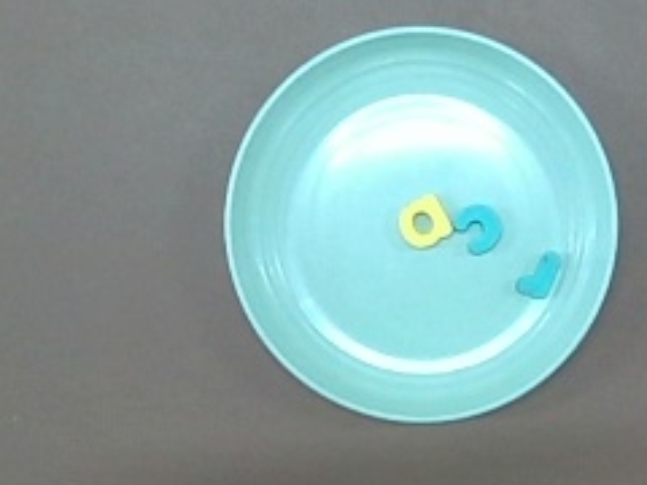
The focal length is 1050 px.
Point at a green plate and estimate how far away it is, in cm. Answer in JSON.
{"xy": [349, 319], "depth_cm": 55.1}
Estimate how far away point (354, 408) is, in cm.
54.5
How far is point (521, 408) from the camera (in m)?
0.568
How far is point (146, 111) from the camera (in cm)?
53.9
